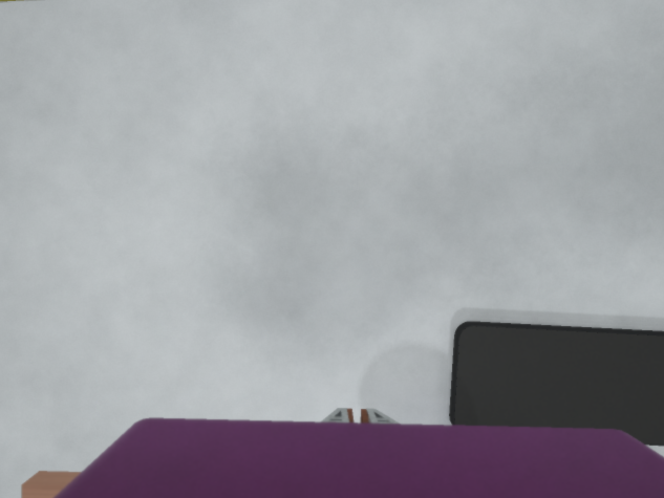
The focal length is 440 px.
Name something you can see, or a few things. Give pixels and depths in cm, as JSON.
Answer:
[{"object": "phone", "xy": [560, 377], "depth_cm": 29.5}]

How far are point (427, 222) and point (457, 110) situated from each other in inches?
3.07

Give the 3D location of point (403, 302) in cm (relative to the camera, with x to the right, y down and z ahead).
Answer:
(4.9, 3.7, 30.3)

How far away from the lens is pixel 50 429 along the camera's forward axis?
0.314m

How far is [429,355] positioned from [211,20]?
274 millimetres

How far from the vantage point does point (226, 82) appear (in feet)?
0.979

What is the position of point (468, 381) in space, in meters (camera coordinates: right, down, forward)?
(0.092, 0.090, 0.297)

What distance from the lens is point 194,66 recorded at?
0.298m

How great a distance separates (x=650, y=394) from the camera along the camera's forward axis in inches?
11.60

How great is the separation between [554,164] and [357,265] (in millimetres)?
150

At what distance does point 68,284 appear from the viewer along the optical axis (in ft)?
1.010

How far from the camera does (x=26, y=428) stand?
0.314 meters

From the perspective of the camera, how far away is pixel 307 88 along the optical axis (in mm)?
297

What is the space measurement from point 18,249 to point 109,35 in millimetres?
162

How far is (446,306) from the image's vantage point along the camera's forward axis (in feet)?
0.994
